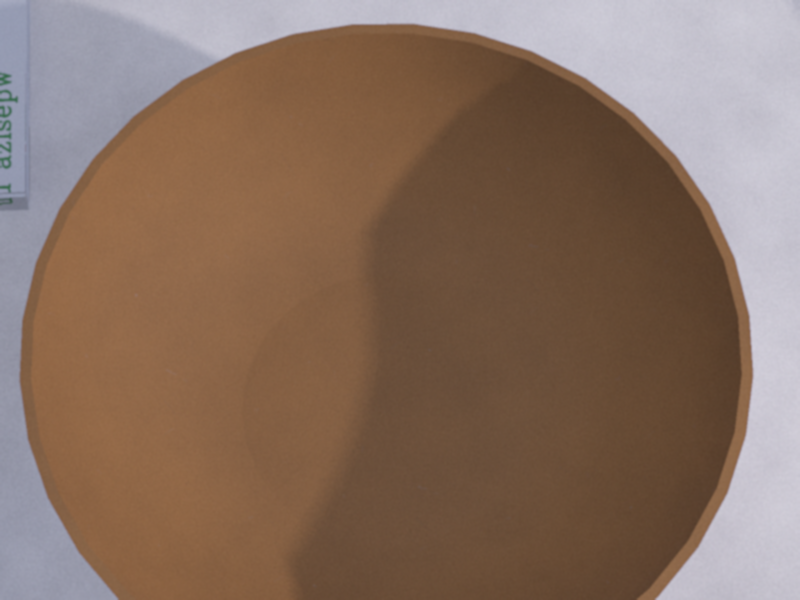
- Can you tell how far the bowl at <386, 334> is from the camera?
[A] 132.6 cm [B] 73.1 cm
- B
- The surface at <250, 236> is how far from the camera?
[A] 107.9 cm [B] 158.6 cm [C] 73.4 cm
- C
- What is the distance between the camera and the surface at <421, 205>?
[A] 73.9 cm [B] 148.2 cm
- A
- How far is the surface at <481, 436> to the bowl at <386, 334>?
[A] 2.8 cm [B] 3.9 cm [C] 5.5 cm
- B
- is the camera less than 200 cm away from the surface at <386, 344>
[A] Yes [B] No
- A
